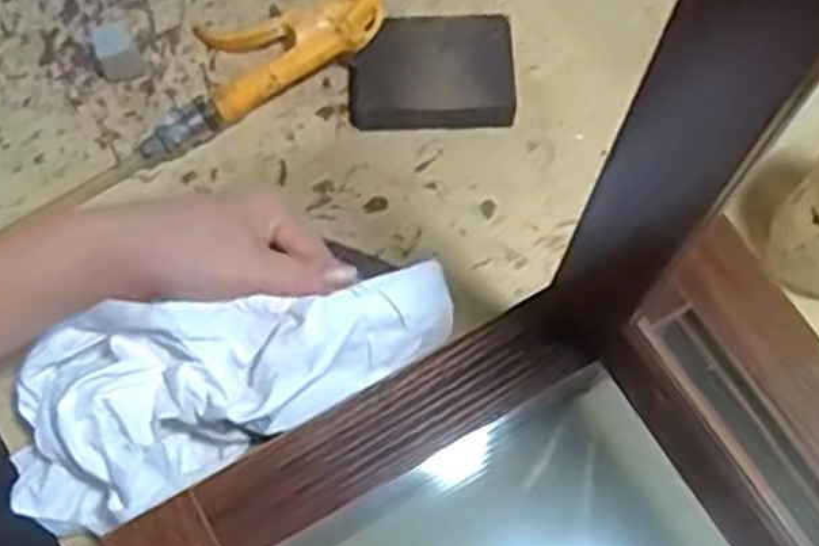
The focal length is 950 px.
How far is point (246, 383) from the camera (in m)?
0.449
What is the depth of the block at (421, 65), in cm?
59.6
